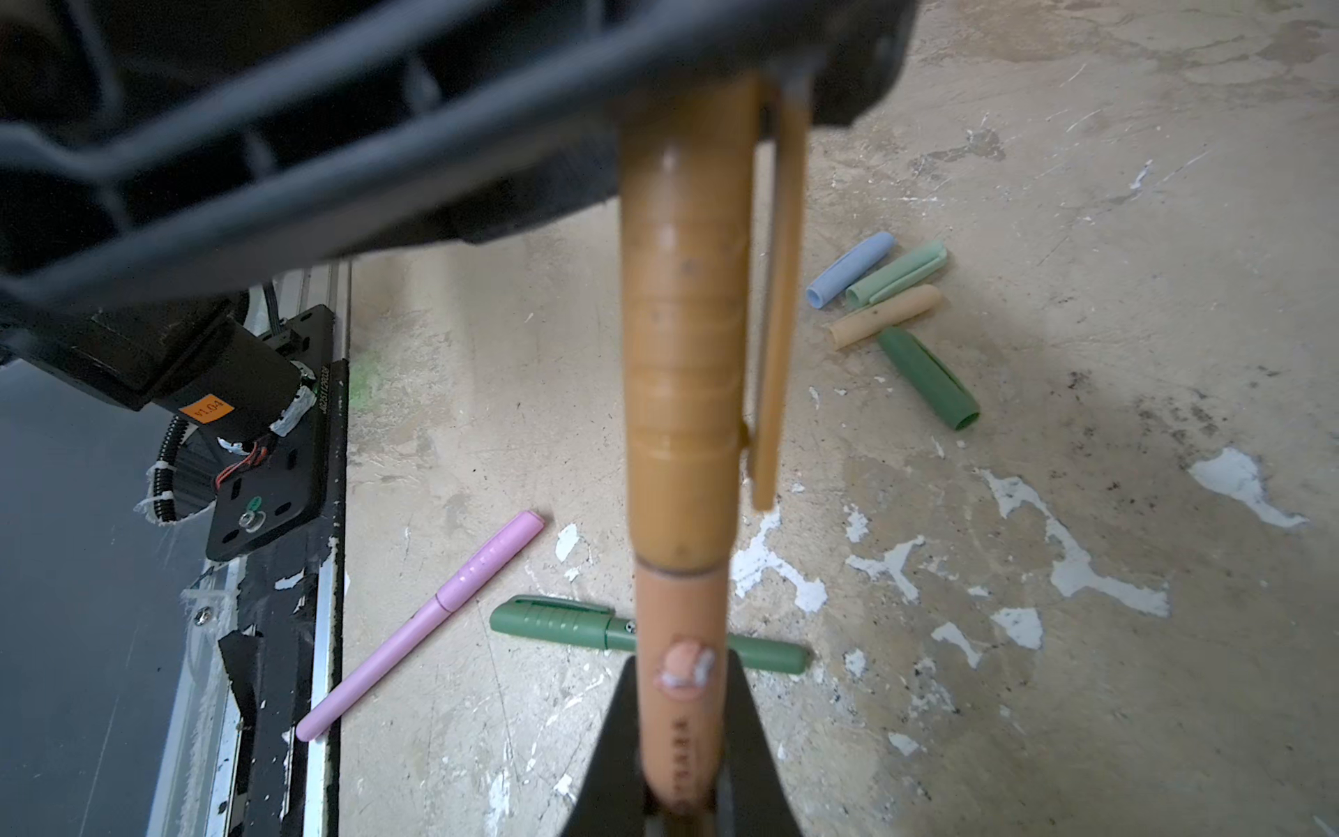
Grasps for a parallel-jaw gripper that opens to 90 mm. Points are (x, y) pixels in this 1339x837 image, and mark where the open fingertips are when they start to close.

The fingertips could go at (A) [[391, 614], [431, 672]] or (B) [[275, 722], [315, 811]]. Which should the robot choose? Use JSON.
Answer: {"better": "A", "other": "misses"}

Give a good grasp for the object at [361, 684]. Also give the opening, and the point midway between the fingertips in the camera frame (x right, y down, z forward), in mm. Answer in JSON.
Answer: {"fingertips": [[443, 575], [445, 647]], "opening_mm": 34, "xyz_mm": [-110, 89, 232]}

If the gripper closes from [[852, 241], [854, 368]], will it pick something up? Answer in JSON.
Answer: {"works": true}

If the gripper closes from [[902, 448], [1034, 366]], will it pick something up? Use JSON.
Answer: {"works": false, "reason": "off_balance"}

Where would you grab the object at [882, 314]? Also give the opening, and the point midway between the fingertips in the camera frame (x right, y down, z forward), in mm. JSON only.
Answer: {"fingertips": [[822, 353], [948, 297]], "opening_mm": 71, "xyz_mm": [115, -45, 249]}

